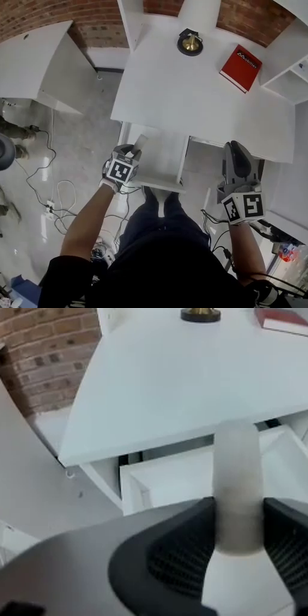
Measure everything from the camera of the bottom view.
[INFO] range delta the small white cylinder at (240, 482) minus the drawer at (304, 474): -17 cm
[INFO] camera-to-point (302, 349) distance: 28 cm
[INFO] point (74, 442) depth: 22 cm
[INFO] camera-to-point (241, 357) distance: 28 cm
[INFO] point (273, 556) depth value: 10 cm
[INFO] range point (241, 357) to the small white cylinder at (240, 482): 29 cm
